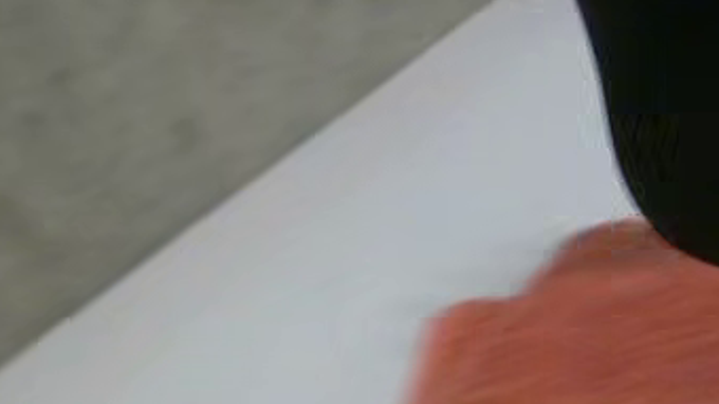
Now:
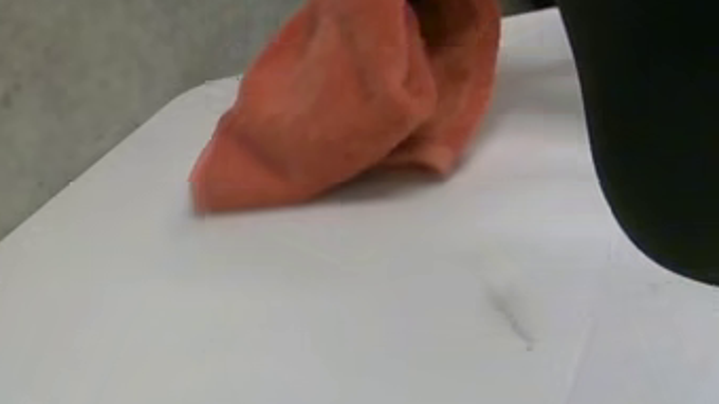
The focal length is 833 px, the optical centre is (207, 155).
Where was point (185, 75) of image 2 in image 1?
out of view
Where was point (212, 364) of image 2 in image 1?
[532, 224]
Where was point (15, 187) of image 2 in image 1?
[332, 82]
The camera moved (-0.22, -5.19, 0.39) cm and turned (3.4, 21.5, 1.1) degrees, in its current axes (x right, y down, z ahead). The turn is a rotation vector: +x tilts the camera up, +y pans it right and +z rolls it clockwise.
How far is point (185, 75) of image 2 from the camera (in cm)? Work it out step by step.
Match in image 1: out of view, so can't triangulate
Estimated depth ≈ 99.4 cm
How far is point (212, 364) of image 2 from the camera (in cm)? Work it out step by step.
Match in image 1: (532, 224)
Lens distortion: small
Without the rotation = (532, 224) rotated by (-3.4, -21.5, -1.1) degrees = (207, 265)
Shift in y = 265 − 364 = -99 px
Pixels from centre = 265 − 155 = 110 px
Depth = (focal length × move down − pixels from centre × move ahead) ÷ shift = (833 × (-5.19) − 110 × 0.39) ÷ (-99) = (-4323.27 − 42.9) ÷ (-99) = -4366.17 ÷ (-99) = 44.1 cm
